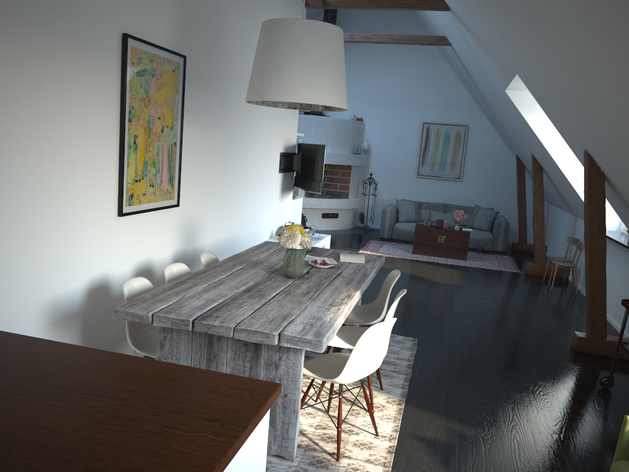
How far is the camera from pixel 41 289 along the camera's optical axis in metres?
3.04

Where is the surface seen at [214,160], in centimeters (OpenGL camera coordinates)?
(-93, 70, -502)

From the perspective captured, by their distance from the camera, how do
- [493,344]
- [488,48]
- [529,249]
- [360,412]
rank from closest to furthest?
[360,412], [493,344], [488,48], [529,249]

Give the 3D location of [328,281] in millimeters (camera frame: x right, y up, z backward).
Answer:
(96, -317, -3769)

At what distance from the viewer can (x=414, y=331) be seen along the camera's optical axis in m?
5.30

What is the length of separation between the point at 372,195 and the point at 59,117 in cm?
950

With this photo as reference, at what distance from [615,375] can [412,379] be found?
183 cm

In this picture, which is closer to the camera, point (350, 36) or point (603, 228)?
point (603, 228)

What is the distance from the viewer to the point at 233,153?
5433 mm

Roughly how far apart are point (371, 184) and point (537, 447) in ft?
29.9

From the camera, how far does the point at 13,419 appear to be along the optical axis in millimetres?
1446

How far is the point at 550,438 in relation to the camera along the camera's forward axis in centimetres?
344

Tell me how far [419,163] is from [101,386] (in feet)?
35.0

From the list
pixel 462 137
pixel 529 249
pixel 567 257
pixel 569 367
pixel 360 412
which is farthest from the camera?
pixel 462 137

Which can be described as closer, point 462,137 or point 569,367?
point 569,367

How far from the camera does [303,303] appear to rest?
320cm

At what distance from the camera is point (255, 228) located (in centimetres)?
632

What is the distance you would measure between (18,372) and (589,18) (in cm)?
309

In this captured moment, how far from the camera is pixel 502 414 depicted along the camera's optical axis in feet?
12.2

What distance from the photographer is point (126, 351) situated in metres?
3.96

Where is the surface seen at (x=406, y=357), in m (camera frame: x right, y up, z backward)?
(0.77, -1.02, -4.58)

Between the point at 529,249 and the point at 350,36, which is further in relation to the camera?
the point at 529,249

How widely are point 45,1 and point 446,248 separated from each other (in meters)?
7.53
